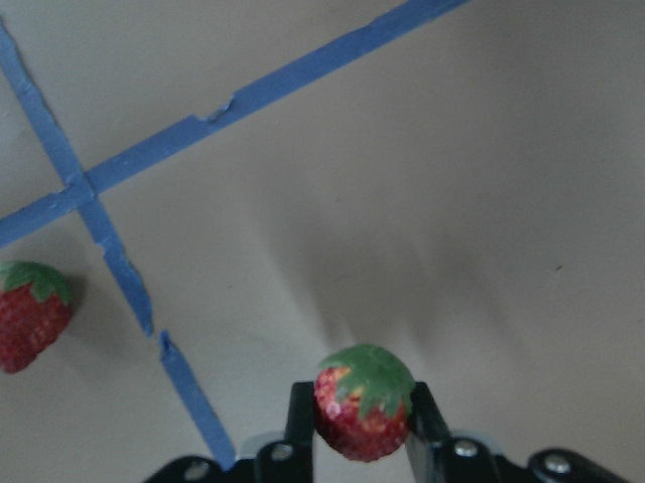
Which is nearer in depth, the point at x=229, y=334 or the point at x=288, y=463?
point at x=288, y=463
